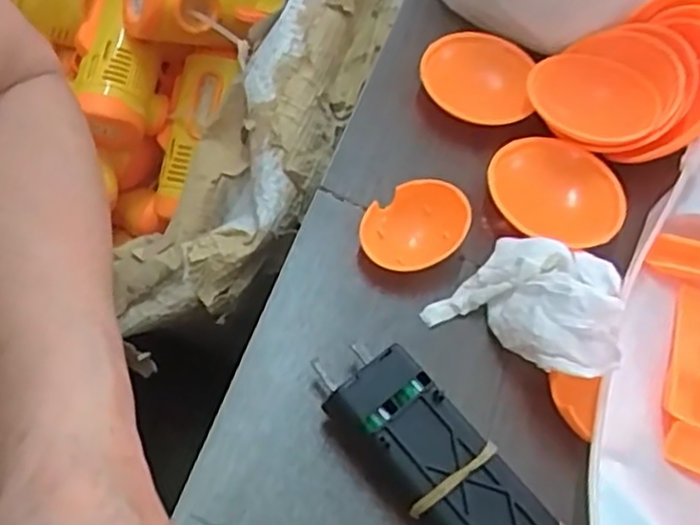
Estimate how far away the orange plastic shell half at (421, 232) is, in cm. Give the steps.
Endpoints: (358, 226), (470, 226)
Actual span ~ 4.4 cm
Span in the image = 470 - 358 = 112 px
Focal length ~ 700 px
Depth = focal length * actual span / span in the image = 700 * 4.4 / 112 = 27.5 cm
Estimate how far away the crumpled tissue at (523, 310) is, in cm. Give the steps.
Endpoints: (431, 303), (607, 371)
Actual span ~ 6.9 cm
Span in the image = sqrt((607 - 431)**2 + (371 - 303)**2) = 189 px
Depth = focal length * actual span / span in the image = 700 * 6.9 / 189 = 25.6 cm
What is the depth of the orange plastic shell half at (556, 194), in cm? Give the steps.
Endpoints: (489, 193), (624, 193)
Actual span ~ 5.6 cm
Span in the image = 624 - 489 = 135 px
Depth = focal length * actual span / span in the image = 700 * 5.6 / 135 = 29.0 cm
